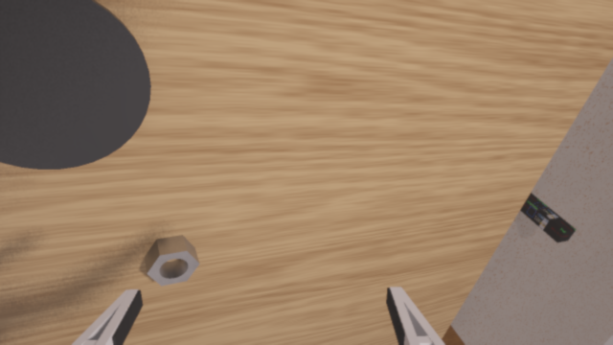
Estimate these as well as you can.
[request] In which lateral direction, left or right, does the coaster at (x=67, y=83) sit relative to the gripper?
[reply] left
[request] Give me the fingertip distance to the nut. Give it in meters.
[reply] about 0.218m
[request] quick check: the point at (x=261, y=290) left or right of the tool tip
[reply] left
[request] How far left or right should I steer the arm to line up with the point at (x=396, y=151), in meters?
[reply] 0.091m to the right
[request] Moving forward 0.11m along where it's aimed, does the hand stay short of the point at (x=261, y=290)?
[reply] yes
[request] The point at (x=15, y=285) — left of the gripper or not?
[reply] yes
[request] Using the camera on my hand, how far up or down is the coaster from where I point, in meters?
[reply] 0.045m up
